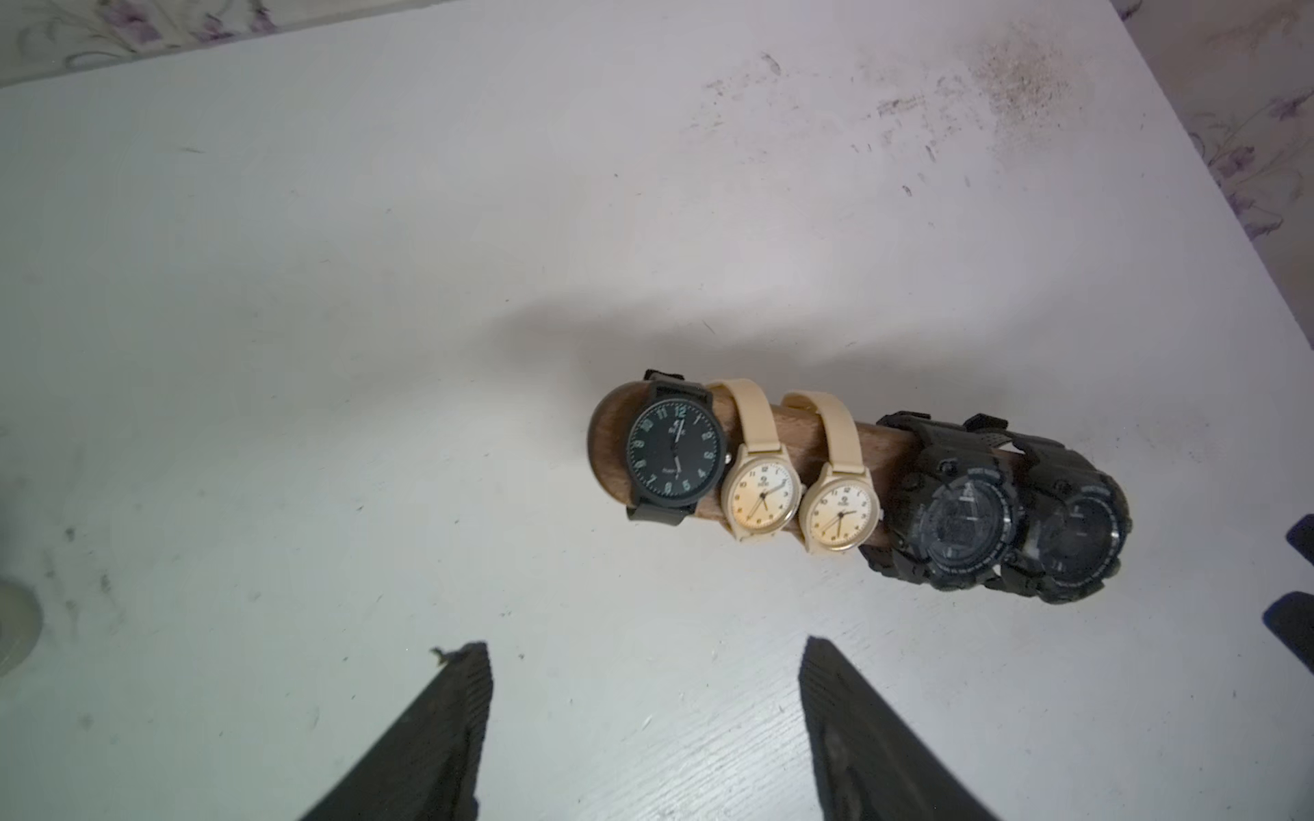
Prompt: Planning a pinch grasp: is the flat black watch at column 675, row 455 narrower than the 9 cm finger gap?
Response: Yes

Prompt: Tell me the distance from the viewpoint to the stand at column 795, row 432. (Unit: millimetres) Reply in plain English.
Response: The distance from the camera to the stand at column 795, row 432 is 191 mm.

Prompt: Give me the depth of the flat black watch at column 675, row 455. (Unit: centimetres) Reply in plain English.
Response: From the viewpoint of this photo, the flat black watch at column 675, row 455 is 18 cm away.

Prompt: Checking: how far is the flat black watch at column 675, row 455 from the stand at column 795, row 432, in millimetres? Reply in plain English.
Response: The real-world distance between the flat black watch at column 675, row 455 and the stand at column 795, row 432 is approximately 53 mm.

